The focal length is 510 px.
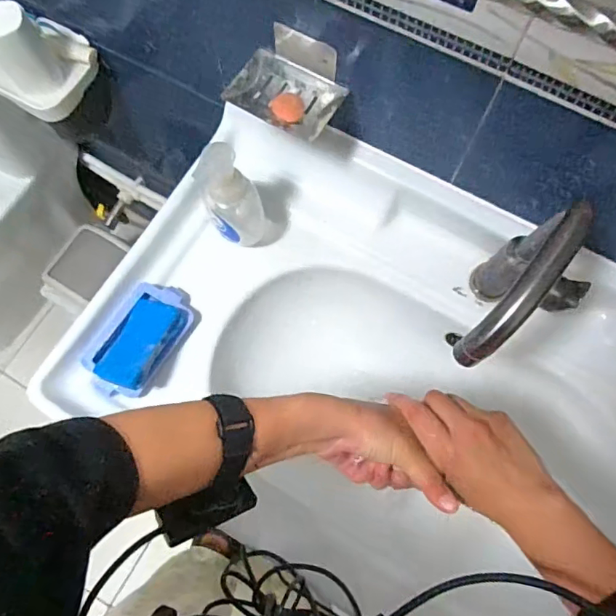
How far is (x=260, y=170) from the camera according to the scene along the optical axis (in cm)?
67.1

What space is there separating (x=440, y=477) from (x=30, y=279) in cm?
124.9

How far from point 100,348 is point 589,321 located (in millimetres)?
587

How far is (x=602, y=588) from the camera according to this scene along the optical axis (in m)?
0.336

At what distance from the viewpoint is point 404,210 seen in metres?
0.643

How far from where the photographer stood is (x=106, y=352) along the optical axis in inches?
23.23

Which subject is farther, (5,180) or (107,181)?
(107,181)

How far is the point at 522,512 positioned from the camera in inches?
15.10

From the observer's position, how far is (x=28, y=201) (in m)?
1.154

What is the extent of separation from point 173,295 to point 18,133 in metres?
0.698

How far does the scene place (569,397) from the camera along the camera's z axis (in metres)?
0.645

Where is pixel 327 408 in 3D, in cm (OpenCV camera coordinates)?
(1.5, 7.7, 39.3)

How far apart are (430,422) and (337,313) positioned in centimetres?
31.8

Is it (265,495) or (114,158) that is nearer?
(265,495)

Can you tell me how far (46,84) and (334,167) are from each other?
0.462 meters

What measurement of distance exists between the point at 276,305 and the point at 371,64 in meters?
0.317

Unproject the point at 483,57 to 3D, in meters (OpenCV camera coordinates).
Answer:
(0.150, -0.215, 0.436)

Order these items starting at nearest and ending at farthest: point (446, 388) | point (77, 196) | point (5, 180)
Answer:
point (446, 388), point (5, 180), point (77, 196)

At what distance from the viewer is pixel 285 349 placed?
71.9cm

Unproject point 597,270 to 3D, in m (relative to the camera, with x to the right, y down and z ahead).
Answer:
(0.338, -0.043, 0.598)

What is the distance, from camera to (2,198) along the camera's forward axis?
1104mm

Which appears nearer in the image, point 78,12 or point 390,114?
point 390,114

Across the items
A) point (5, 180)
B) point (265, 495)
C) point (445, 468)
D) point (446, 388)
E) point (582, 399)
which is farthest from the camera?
point (5, 180)
